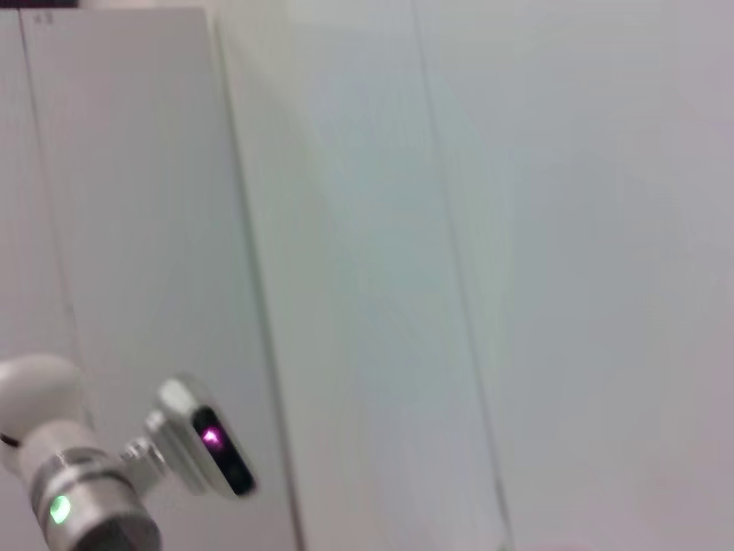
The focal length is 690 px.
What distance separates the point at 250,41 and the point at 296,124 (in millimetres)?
225

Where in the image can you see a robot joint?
[104, 483]

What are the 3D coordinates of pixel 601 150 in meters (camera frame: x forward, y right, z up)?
(0.525, 0.170, 0.095)

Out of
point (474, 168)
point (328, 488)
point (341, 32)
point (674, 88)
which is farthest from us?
point (328, 488)

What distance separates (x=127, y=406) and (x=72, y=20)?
729mm

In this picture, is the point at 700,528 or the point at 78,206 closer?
the point at 700,528

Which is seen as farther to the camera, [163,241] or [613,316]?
[163,241]

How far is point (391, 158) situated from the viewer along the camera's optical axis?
31.89 inches

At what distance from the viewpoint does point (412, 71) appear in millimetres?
737

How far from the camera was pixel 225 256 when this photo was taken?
4.628 ft

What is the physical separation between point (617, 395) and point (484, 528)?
274 millimetres

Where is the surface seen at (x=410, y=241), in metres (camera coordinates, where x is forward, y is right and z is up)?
(0.803, 0.041, 0.042)

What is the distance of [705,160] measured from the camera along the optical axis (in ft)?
1.476

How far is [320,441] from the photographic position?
3.825 ft

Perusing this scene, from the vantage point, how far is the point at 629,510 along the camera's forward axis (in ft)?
1.803

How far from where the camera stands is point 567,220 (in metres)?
0.568

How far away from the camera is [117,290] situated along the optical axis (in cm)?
135.7

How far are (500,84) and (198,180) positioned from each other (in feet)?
2.940
